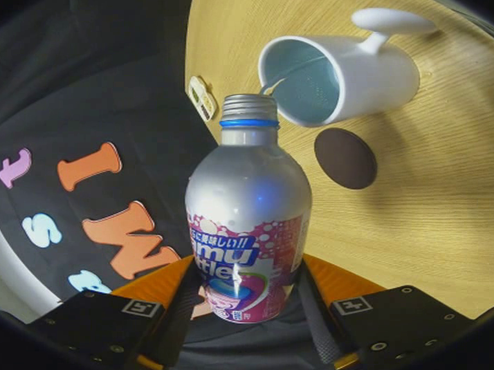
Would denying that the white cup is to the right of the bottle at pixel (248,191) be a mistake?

yes

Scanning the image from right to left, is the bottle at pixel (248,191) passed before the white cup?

no

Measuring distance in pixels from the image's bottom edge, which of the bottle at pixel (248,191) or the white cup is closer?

the bottle

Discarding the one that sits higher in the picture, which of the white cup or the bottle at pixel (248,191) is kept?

the bottle

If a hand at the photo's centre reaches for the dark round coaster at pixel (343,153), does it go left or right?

right

